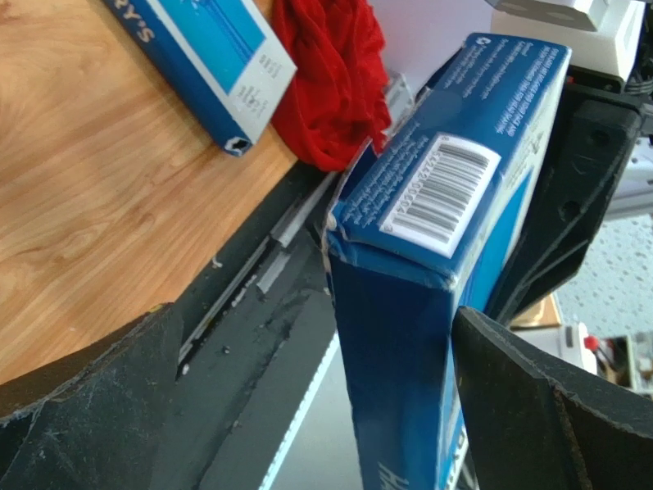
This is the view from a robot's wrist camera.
Give me the depth of the surface at (219, 188). [cm] No need to be exact. Number only.

44

Is the surface at (398, 253) or is the surface at (260, 120) the farther one from the camera?

surface at (260, 120)

Give the depth of the surface at (276, 401) relative to the camera. [cm] No need to be exact. Number only.

44

When you look at this picture and think about how far things are from the camera, which would you say is nearer, the surface at (110, 29) or the surface at (282, 362)?

surface at (110, 29)

Please tell me the depth of the surface at (62, 187) as seen from the camera. [cm] No need to be exact. Number only.

32

Checking: how far is the surface at (276, 401) from the surface at (398, 253)? [cm] No need to be exact. Number only.

34

